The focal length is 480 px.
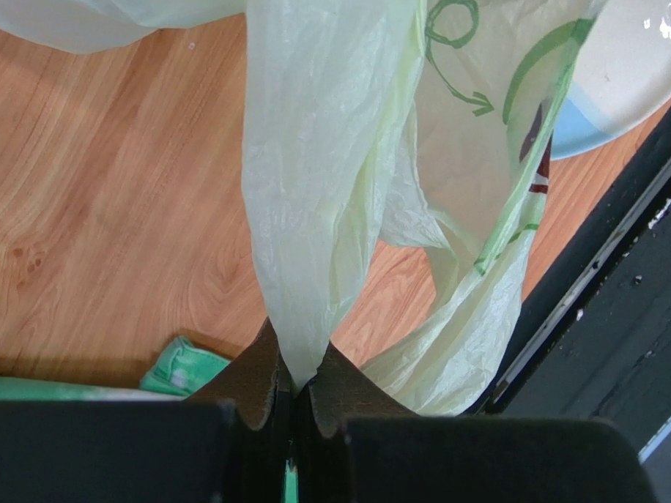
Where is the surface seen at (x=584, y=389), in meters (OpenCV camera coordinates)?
(0.173, 0.097, 0.344)

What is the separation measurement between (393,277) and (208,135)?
0.14 metres

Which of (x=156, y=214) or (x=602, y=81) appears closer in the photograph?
(x=156, y=214)

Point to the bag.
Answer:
(328, 153)

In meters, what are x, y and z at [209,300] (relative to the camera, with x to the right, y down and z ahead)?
(-0.075, 0.029, 0.275)

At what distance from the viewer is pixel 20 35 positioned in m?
0.22

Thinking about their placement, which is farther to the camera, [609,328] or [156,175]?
[609,328]

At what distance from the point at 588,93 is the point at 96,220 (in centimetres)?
28.3

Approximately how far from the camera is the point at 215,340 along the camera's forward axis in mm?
283

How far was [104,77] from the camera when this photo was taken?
0.759 ft

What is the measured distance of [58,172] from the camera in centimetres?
23.9

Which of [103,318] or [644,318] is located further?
[644,318]

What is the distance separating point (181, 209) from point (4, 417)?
23.7cm

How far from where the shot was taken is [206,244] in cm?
26.6

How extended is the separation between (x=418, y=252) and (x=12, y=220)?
23.0 cm

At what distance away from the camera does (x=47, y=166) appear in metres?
0.24

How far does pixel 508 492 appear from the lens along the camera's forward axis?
0.103 ft

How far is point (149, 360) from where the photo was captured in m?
0.28
